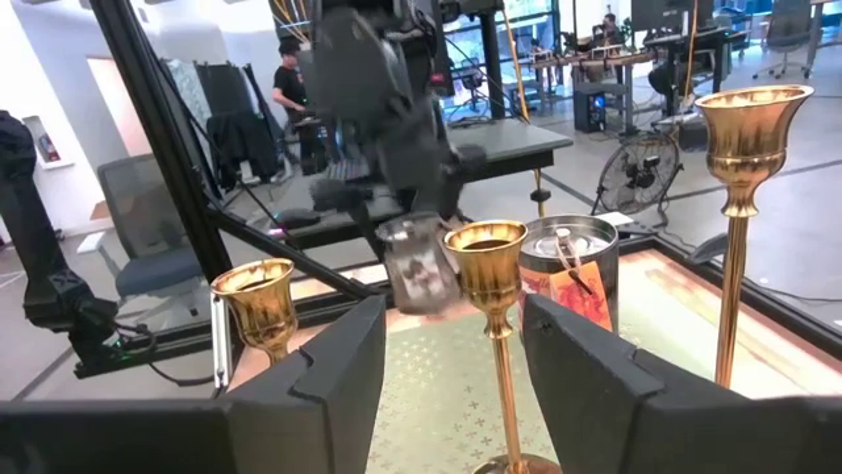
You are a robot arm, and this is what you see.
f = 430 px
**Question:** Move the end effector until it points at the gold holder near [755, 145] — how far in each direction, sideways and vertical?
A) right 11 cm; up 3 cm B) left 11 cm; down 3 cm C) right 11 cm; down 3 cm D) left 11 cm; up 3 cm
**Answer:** A

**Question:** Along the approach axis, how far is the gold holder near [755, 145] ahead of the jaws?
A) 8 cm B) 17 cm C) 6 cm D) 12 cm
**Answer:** C

